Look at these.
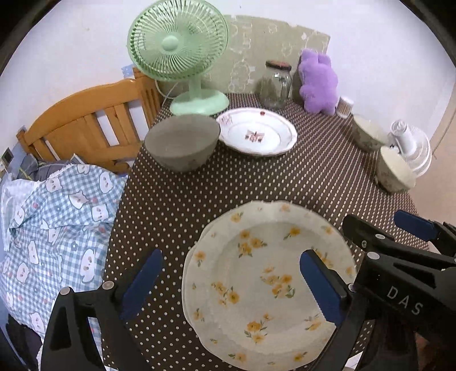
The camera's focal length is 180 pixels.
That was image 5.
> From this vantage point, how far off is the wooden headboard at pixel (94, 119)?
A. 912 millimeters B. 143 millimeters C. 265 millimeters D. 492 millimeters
D
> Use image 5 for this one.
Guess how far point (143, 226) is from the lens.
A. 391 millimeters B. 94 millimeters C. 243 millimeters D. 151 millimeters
C
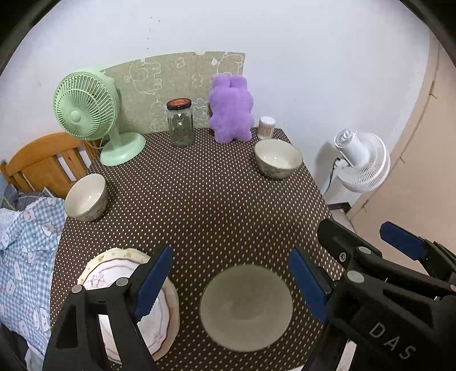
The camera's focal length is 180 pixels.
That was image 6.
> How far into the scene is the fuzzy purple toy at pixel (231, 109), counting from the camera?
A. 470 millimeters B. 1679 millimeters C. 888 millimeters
A
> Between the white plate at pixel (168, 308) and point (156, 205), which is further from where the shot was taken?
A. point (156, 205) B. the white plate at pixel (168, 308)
A
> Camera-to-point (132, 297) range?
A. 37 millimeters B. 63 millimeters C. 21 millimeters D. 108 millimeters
B
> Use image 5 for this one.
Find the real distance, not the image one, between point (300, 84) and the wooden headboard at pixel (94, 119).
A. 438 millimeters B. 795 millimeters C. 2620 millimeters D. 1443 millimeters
B
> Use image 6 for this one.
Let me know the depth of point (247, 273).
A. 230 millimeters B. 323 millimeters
A
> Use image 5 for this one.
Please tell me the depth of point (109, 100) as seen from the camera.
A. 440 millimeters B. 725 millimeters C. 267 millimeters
A
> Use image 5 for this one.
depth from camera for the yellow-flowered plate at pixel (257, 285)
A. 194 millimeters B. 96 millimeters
A
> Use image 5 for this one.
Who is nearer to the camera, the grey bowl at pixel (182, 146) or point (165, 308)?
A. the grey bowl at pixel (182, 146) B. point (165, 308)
B
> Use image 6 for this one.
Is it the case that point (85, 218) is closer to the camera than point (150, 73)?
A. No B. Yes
B
